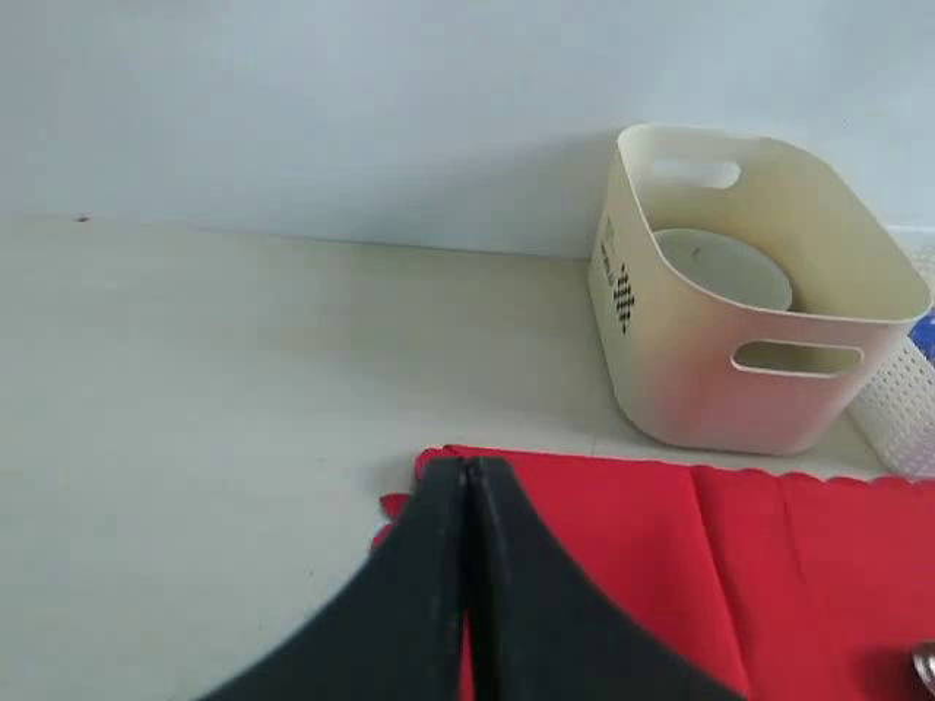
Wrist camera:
the red cloth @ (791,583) lateral displacement relative to the gripper ... 192 mm right.
the red cloth depth value ... 431 mm.
Cam-frame fingertip up/down to face the red cloth ... Down.
